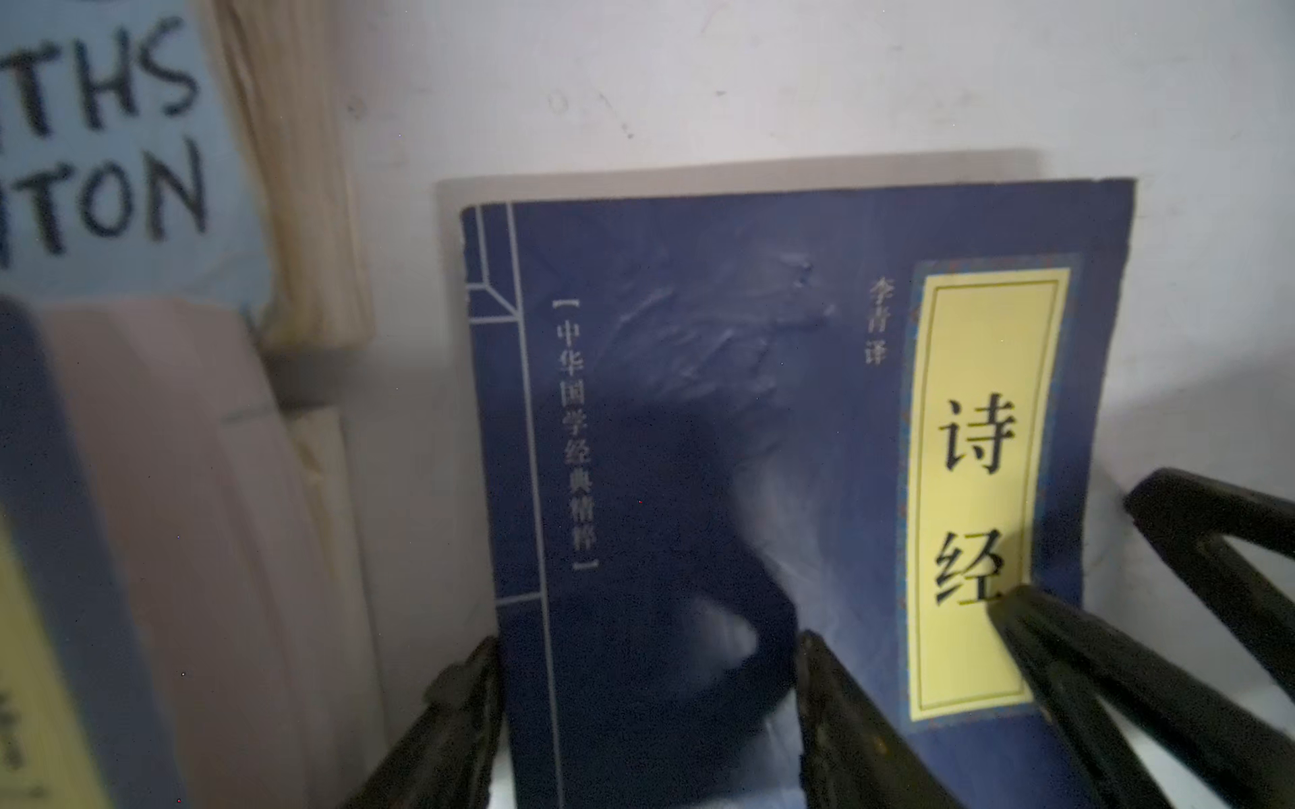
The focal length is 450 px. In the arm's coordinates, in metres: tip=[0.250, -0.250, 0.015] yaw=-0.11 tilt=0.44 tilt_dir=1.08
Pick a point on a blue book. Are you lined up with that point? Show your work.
Blue book: at (789, 389)
Where the gripper would land: (644, 654)
Error right in the image ≈ 0.028 m
Error up in the image ≈ 0.052 m
Image right, in the arm's axes = (cos(yaw), sin(yaw)) = (cos(-0.11), sin(-0.11)) = (0.994, -0.110)
Image up, in the arm's axes = (-sin(yaw), cos(yaw)) = (0.110, 0.994)
Move = error right × image right + error up × image up = 0.028 × (0.994, -0.110) + 0.052 × (0.110, 0.994) = (0.034, 0.049) m
Goal = tip + move = (0.250, -0.250) + (0.034, 0.049) = (0.284, -0.201) m
Length of the move = √(0.034² + 0.049²) = 0.060 m
Lined up (within 0.02 m)? 0.060 ≥ 0.02, so no
